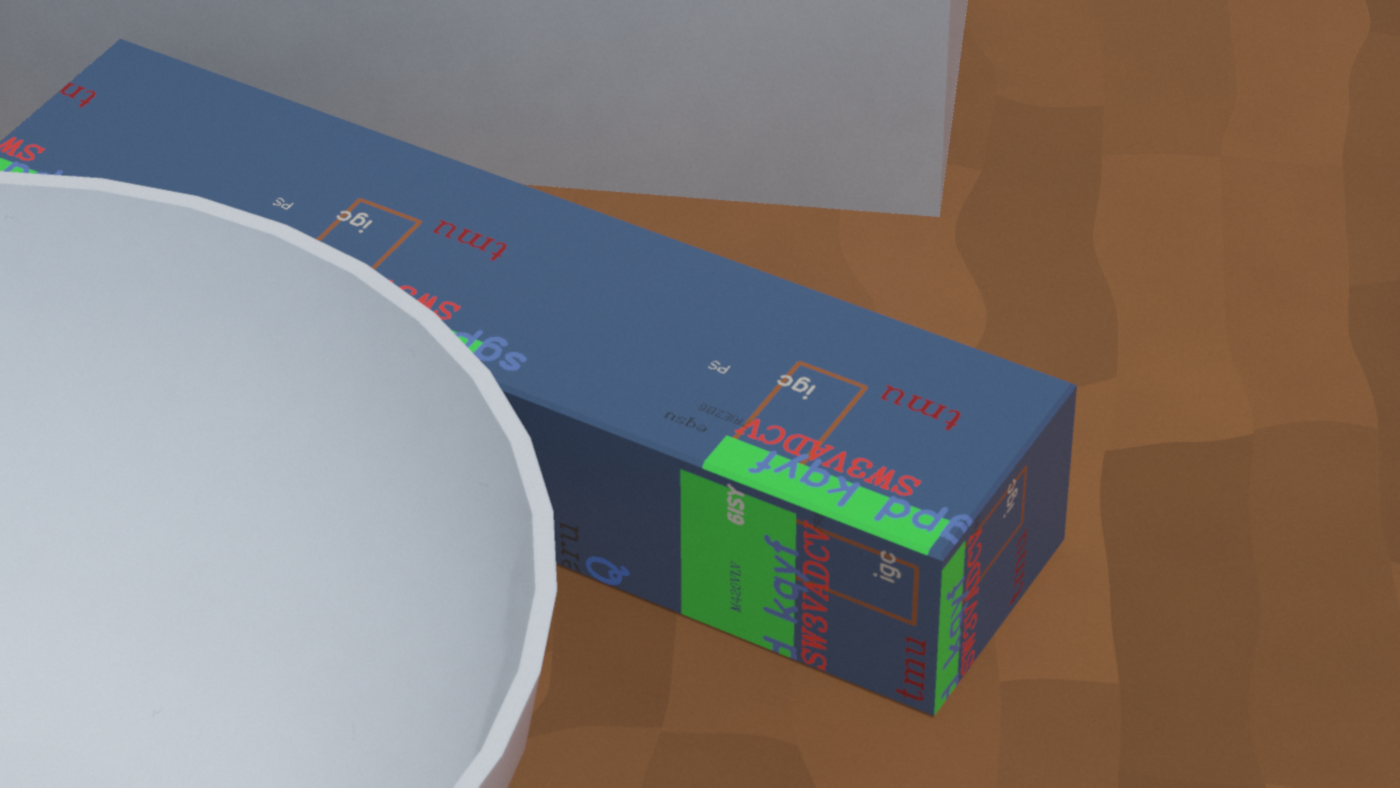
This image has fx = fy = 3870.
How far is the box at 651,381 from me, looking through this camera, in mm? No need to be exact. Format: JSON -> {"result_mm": 644}
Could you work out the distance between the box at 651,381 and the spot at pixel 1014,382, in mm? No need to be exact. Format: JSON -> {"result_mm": 60}
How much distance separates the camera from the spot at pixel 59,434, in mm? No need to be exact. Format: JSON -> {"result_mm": 636}
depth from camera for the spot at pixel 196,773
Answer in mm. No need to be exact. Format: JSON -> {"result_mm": 619}
